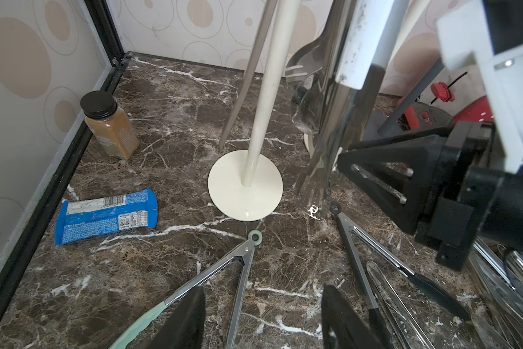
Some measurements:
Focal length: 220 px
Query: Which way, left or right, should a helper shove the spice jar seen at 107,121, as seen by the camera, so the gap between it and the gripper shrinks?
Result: right
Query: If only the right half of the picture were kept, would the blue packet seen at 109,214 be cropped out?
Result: yes
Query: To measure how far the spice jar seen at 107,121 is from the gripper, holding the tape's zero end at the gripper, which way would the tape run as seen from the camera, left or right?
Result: left
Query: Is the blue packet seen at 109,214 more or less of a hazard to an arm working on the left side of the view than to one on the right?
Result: more
